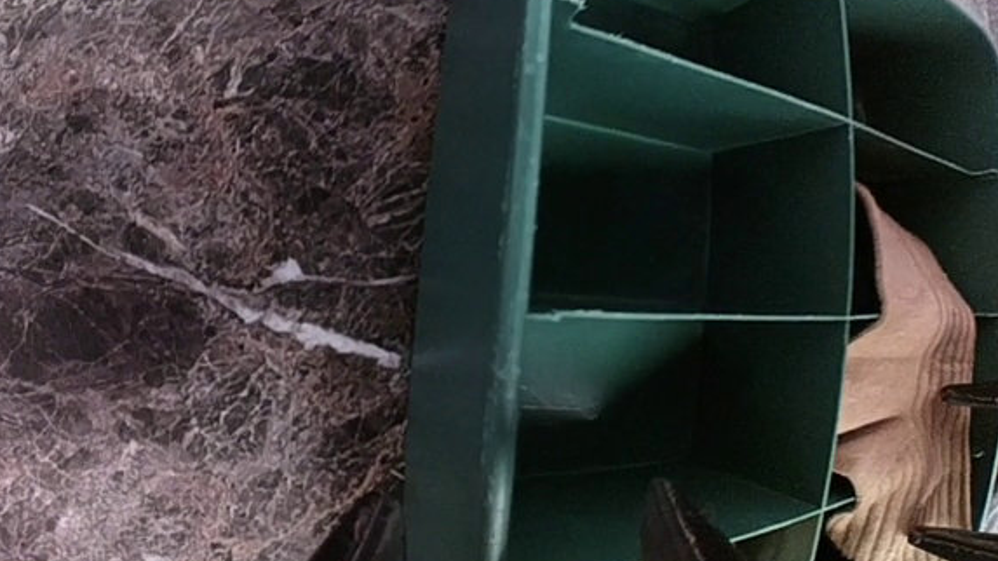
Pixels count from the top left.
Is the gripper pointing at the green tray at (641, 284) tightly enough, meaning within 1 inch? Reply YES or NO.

NO

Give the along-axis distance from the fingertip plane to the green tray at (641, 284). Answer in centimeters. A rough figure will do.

11 centimeters

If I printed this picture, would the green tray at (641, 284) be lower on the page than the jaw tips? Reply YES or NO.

NO

